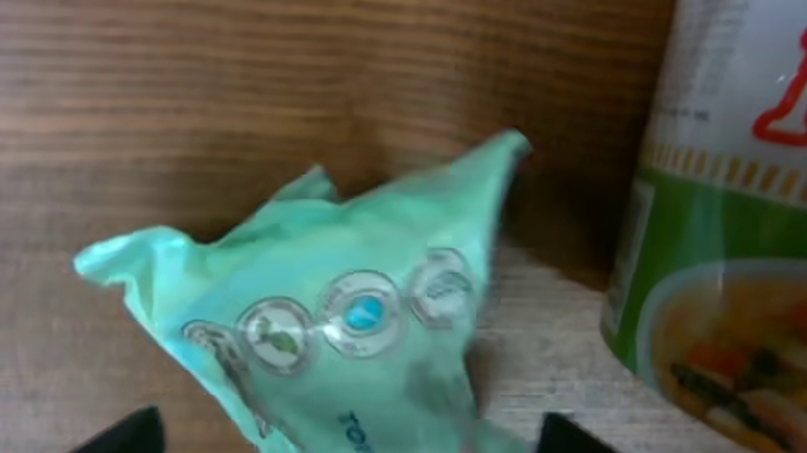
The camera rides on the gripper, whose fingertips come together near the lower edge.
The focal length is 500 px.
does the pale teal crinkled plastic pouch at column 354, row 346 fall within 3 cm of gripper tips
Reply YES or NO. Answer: YES
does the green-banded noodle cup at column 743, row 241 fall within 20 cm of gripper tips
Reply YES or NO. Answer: YES
